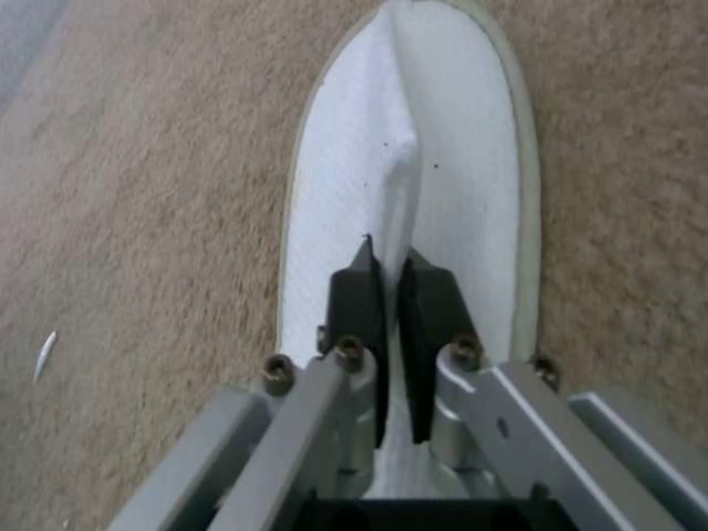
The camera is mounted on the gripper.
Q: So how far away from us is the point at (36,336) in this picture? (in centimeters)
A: The camera is 24.7 cm from the point at (36,336).
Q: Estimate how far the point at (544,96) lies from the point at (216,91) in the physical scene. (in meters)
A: About 0.217 m apart.
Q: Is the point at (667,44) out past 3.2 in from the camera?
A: Yes
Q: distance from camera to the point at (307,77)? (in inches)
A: Around 8.5 in.
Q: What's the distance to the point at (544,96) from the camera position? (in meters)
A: About 0.142 m from the camera.
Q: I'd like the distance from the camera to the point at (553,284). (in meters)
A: The depth is 0.118 m.
